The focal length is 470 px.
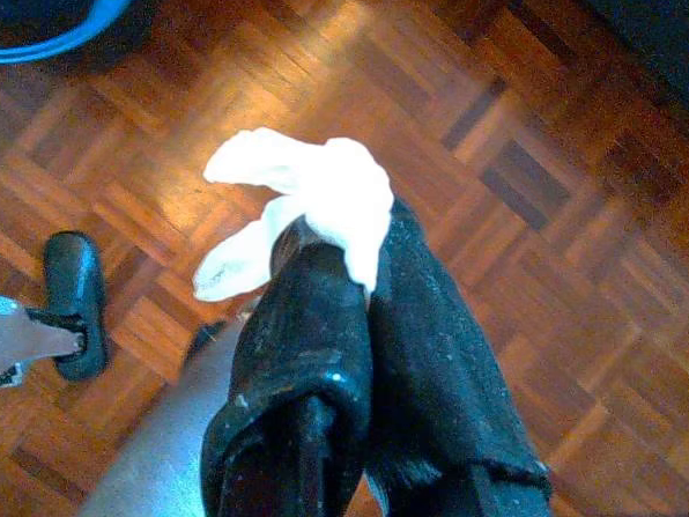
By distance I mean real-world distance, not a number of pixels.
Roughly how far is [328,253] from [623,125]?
0.79m

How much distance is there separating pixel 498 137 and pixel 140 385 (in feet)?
2.06

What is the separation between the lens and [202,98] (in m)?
0.63

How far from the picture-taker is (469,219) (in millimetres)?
695

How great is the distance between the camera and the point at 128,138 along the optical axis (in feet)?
2.05

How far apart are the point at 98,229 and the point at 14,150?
149 mm

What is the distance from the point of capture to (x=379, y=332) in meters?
0.06

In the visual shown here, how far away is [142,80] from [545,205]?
1.970 feet

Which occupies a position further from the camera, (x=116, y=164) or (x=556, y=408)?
(x=556, y=408)

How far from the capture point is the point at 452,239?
2.285 ft

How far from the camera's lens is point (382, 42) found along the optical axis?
2.111 feet

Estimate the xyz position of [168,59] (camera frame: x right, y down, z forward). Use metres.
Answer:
(-0.237, -0.267, 0.618)

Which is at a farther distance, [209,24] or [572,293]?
[572,293]

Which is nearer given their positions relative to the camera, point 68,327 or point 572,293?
point 68,327

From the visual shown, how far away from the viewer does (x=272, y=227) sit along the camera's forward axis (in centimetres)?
8.4

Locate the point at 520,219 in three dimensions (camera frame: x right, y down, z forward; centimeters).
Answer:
(26.4, -5.9, 70.4)

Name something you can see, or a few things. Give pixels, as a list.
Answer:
- white tissue (301, 207)

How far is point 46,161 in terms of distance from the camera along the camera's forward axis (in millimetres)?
620
